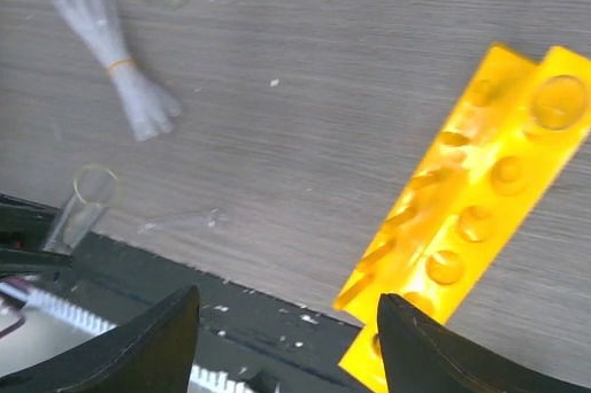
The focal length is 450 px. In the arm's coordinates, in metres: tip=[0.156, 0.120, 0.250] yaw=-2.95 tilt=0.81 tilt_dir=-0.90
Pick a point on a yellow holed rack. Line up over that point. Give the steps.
Yellow holed rack: at (521, 117)
Where the gripper would land: (416, 222)
Error right in the picture ≈ 0.066 m
Error up in the picture ≈ 0.069 m
Picture right, in the arm's axes = (cos(yaw), sin(yaw)) = (cos(-2.95), sin(-2.95)) = (-0.982, -0.190)
Picture up, in the arm's axes = (-sin(yaw), cos(yaw)) = (0.190, -0.982)
Move = error right · picture right + error up · picture up = 0.066 · (-0.982, -0.190) + 0.069 · (0.190, -0.982) = (-0.052, -0.080) m
New position = tip + move = (0.156, 0.120) + (-0.052, -0.080) = (0.104, 0.040) m
Distance to move = √((-0.052)² + (-0.080)²) = 0.095 m
Lined up already (within 0.02 m)? 0.095 ≥ 0.02, so no
